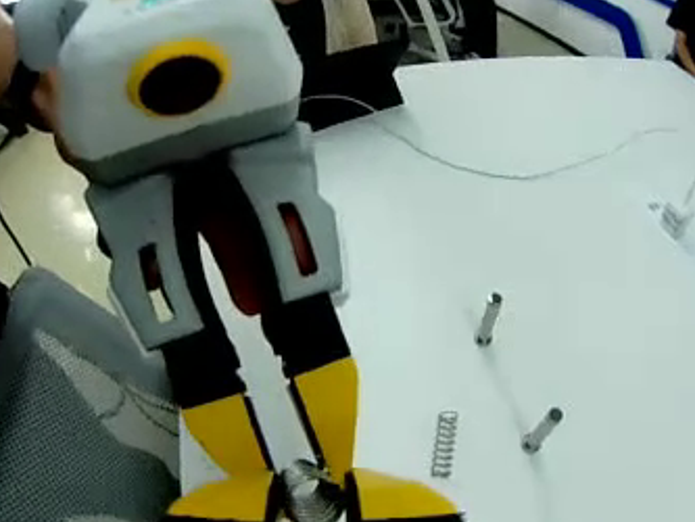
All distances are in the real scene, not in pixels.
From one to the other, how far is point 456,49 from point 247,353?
2483 mm

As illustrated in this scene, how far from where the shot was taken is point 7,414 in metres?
0.221

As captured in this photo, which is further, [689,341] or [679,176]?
[679,176]

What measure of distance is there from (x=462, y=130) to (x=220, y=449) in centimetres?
58.3

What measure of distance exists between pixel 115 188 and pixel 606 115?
757mm

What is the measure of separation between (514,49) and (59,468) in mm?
3200

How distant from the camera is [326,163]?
1.864 ft

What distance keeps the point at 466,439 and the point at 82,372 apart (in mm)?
306

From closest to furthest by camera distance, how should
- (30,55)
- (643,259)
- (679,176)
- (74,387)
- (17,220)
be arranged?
1. (30,55)
2. (74,387)
3. (643,259)
4. (679,176)
5. (17,220)

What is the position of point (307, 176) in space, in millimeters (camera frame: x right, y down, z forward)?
(-13, -29, 148)

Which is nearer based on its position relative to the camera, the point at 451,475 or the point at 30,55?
the point at 30,55

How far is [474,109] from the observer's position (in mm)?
646

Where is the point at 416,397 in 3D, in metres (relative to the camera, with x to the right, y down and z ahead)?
(0.056, 0.110, 0.339)

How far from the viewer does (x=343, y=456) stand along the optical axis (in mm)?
128

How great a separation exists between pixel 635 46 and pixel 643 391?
2.657 m

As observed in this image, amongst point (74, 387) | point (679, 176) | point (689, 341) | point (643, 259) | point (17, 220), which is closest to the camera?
point (74, 387)

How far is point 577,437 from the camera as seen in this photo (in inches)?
11.82

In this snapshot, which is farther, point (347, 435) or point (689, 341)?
point (689, 341)

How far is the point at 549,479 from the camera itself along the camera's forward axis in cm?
28.0

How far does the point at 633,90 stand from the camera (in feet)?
2.319

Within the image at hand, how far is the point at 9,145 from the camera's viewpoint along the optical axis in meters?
2.567

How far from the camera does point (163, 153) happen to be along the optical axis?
0.410 feet

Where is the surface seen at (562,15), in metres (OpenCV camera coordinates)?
(1.586, -1.764, 2.547)
